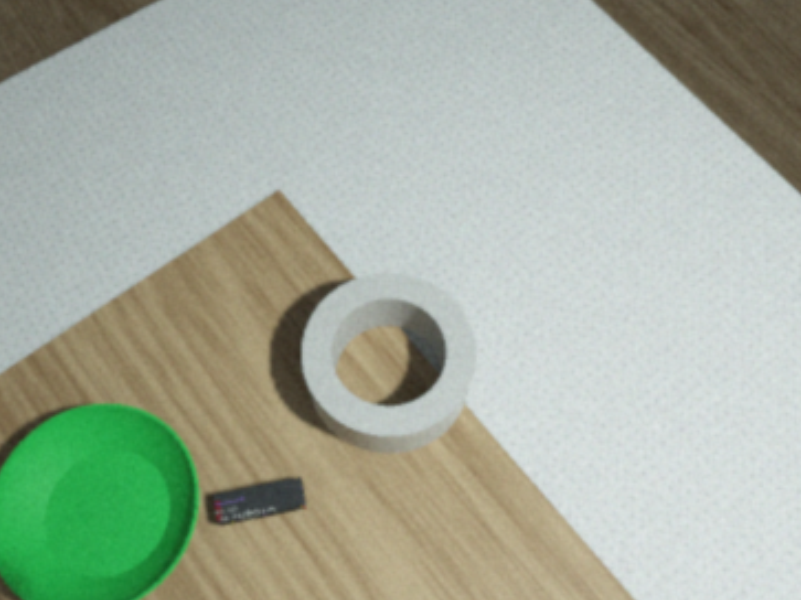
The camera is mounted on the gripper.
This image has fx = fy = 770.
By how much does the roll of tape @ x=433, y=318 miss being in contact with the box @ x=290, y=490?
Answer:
3.9 centimeters.
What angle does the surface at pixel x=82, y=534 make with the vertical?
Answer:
90°.
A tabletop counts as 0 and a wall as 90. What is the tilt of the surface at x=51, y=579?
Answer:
44°.
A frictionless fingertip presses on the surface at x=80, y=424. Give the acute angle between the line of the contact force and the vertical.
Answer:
50°.
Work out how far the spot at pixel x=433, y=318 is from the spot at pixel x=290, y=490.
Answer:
14.8 centimeters.
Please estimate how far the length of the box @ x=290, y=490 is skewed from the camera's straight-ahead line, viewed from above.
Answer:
75°.
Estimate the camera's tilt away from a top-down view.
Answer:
25°.
